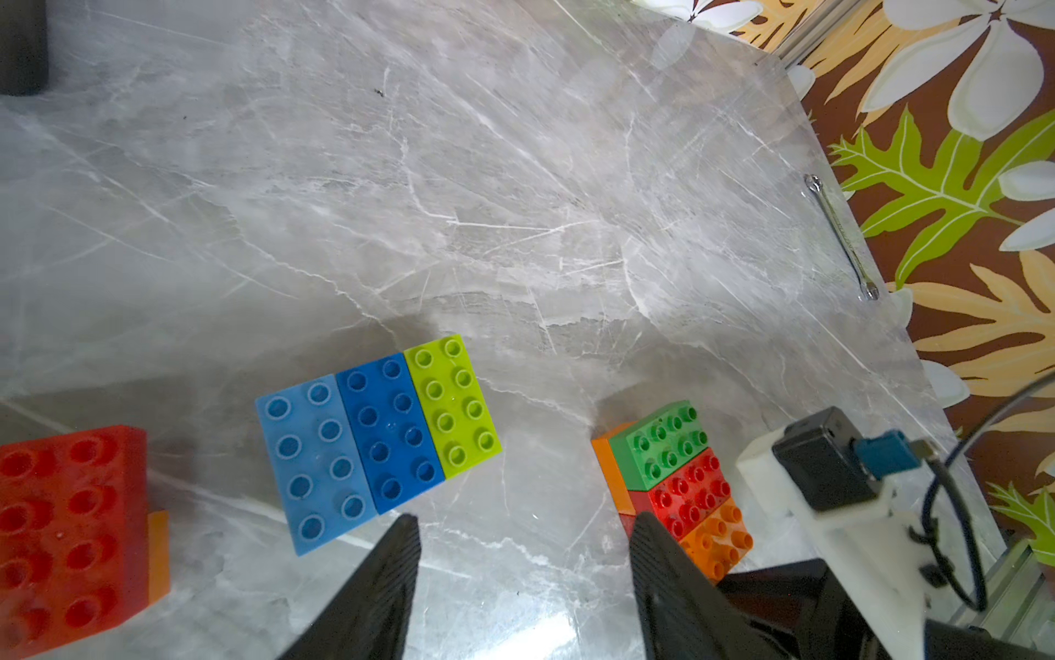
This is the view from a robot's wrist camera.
The red block at (690, 493) appears at a camera distance of 9.1 inches.
Based on the photo, the length of the lime brick at (459, 422) is estimated at 2.5 inches.
Side to side, the width of the lime brick at (459, 422) is about 1.2 inches.
